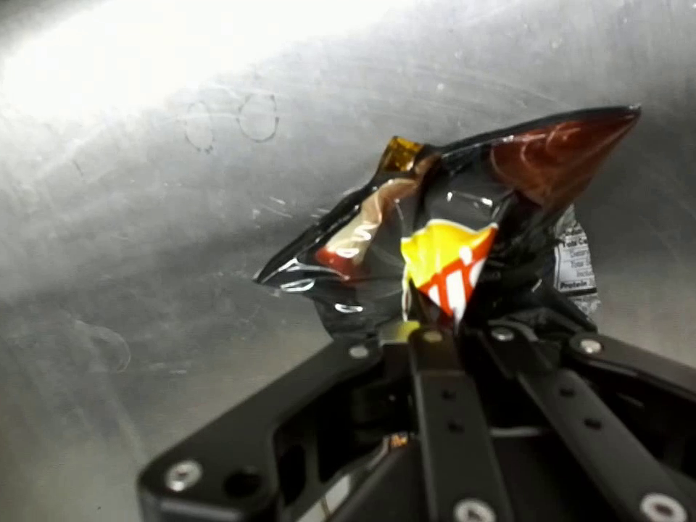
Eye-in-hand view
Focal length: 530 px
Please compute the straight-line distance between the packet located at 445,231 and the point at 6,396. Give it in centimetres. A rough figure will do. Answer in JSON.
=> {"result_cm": 21}
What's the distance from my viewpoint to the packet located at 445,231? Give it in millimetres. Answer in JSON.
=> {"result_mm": 142}
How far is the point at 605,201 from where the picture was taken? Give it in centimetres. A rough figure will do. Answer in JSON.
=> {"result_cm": 18}
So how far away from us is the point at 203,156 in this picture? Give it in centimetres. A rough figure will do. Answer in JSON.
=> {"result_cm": 20}
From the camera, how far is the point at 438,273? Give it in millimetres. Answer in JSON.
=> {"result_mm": 142}
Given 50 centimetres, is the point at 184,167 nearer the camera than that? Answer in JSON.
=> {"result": true}
